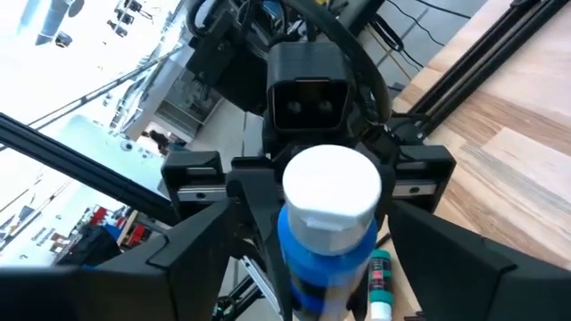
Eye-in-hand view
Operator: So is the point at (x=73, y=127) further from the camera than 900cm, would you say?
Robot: No
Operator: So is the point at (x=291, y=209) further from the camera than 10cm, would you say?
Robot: No
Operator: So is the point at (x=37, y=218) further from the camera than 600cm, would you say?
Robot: No
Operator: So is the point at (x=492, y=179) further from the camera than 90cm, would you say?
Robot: No
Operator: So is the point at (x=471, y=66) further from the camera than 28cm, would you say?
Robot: Yes
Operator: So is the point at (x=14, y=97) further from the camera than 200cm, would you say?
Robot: Yes
